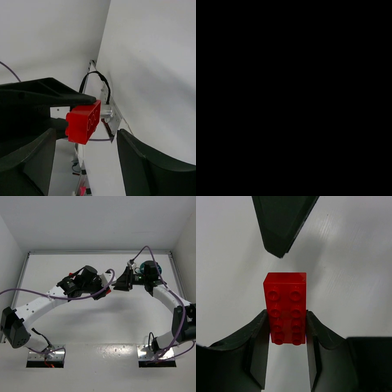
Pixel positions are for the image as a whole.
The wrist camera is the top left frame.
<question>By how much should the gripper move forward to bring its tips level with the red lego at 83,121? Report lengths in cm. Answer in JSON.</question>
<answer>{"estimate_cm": 1.8}</answer>
